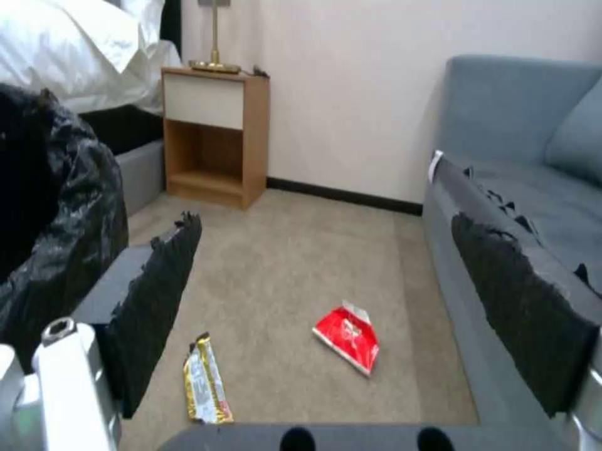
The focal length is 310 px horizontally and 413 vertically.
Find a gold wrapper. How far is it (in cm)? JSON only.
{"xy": [207, 406], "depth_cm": 56.6}
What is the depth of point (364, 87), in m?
1.440
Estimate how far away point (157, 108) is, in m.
1.335
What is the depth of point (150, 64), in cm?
121.5
